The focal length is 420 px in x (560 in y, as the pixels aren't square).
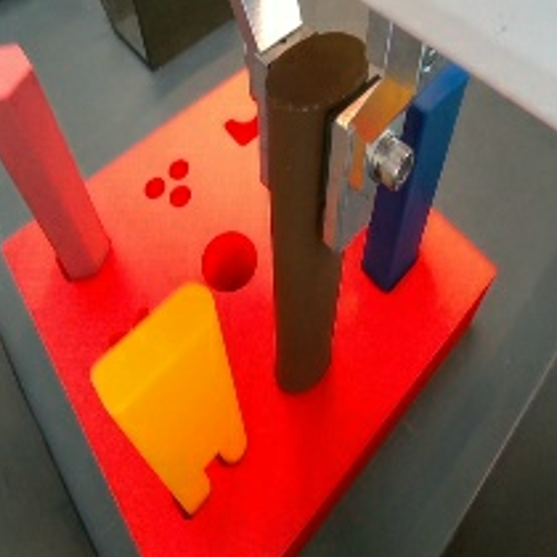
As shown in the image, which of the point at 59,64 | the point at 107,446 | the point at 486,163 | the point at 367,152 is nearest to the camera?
the point at 367,152

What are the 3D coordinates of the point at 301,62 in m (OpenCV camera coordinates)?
(0.007, -0.047, 0.119)

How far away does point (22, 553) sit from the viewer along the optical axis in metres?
0.21

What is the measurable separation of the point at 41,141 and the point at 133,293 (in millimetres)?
83

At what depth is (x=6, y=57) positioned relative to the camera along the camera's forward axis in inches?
7.60

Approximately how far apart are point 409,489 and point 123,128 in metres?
0.34

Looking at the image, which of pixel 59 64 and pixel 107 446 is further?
pixel 59 64

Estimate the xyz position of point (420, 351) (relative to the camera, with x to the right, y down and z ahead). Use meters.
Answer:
(0.081, 0.031, 0.234)

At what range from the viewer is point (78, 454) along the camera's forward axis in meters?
0.27

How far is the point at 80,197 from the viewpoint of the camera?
0.24 metres

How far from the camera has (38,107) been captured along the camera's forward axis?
0.20 metres

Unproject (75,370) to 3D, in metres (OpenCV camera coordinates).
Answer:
(-0.115, 0.039, 0.236)

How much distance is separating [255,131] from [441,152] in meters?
0.17

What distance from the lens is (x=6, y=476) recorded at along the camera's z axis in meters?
0.23

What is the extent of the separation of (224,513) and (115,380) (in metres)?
0.10

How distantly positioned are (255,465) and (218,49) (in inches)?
13.91

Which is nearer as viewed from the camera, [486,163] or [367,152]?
[367,152]

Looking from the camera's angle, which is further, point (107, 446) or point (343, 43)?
point (107, 446)

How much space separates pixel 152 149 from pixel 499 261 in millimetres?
272

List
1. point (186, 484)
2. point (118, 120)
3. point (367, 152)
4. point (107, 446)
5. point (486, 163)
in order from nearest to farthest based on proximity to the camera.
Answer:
point (367, 152) → point (186, 484) → point (107, 446) → point (486, 163) → point (118, 120)

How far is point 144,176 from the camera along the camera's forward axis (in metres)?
0.30

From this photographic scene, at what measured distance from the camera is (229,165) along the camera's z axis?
301 millimetres

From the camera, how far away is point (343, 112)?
109mm
